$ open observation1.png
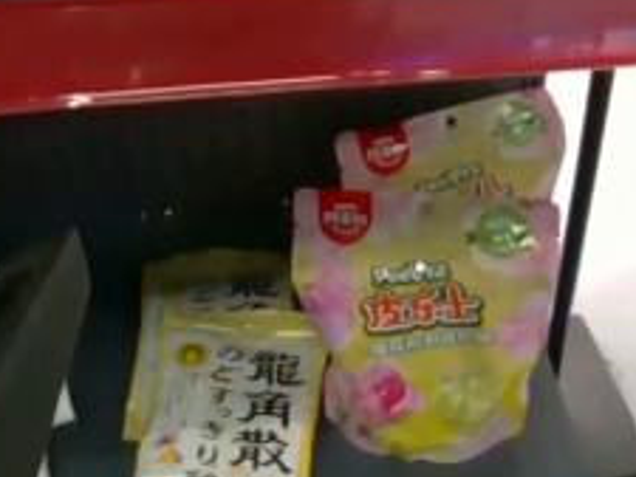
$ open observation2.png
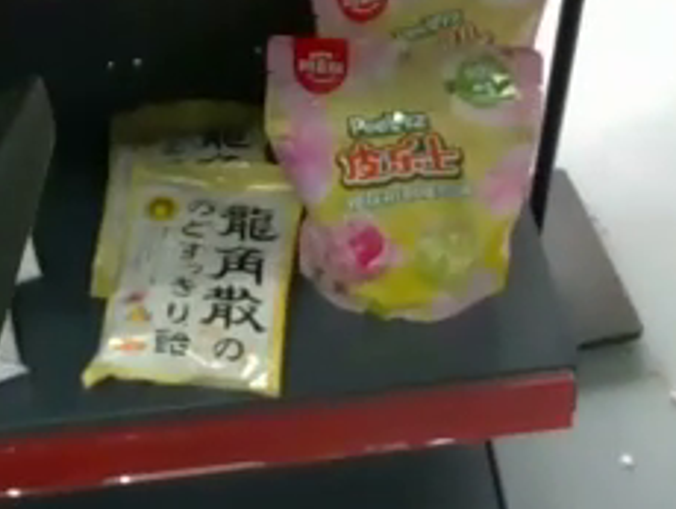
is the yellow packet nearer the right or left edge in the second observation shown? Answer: left
